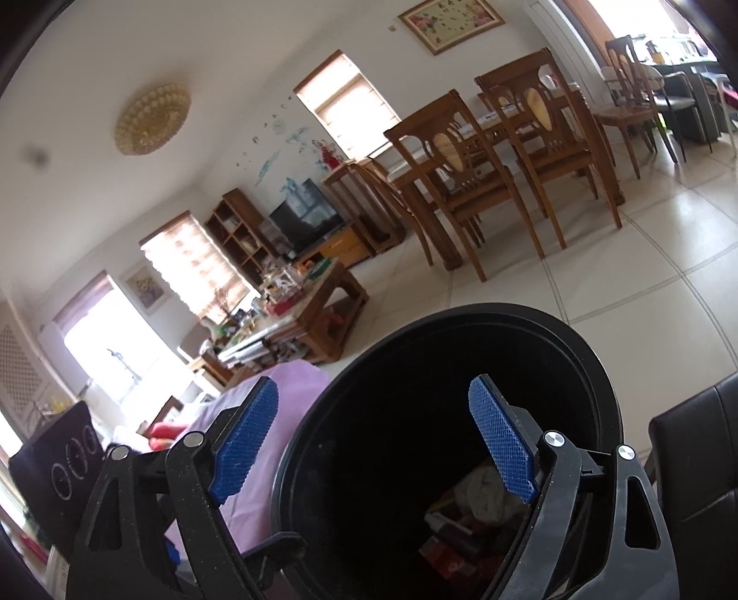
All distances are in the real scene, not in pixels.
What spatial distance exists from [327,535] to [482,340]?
0.242 meters

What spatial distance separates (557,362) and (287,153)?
414.5 cm

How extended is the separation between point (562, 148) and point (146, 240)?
16.208ft

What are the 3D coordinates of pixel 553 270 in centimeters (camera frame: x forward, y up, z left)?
(128.5, 21.0, -97.4)

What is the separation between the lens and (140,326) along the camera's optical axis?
2.921 m

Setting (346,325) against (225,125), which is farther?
(225,125)

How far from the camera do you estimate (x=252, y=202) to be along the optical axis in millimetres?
4065

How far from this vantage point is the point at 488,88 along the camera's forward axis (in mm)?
948

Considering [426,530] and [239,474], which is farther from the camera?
[426,530]

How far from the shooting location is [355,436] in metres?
0.302

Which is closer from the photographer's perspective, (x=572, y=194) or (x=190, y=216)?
(x=572, y=194)

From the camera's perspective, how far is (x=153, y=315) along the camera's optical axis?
3119 millimetres

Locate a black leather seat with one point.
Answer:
(697, 443)

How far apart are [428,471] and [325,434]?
0.176 m

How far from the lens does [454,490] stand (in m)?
0.323

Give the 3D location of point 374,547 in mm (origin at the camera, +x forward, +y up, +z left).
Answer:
(249, -276, -5)

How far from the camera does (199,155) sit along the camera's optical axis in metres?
3.366

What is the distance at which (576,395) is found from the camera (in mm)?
147
